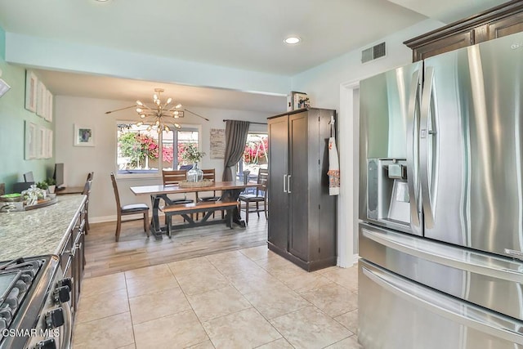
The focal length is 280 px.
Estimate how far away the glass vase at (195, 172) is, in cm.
507.0
